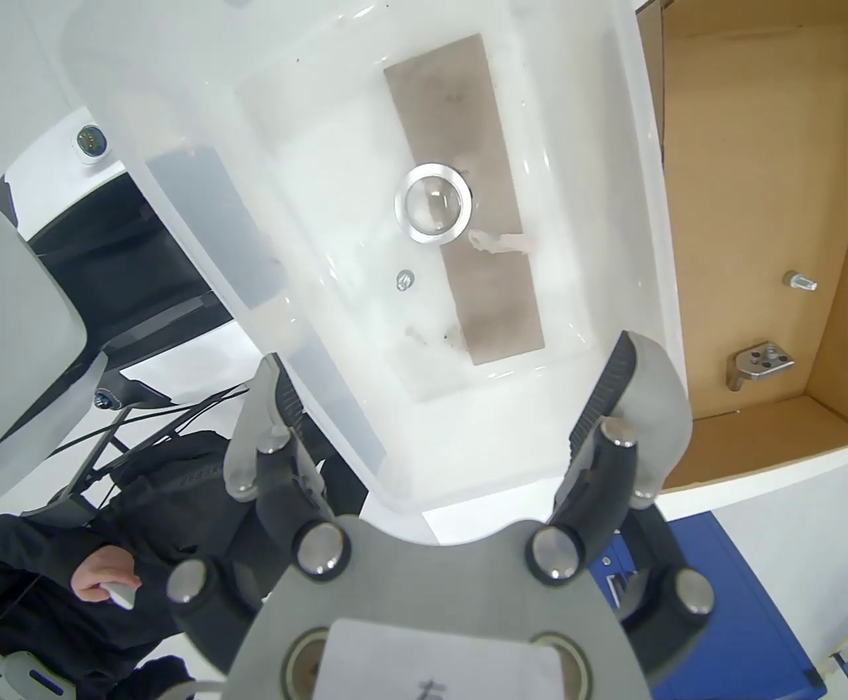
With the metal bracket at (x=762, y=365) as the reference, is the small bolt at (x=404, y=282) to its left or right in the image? left
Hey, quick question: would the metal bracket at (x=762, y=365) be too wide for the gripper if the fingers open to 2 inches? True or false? false
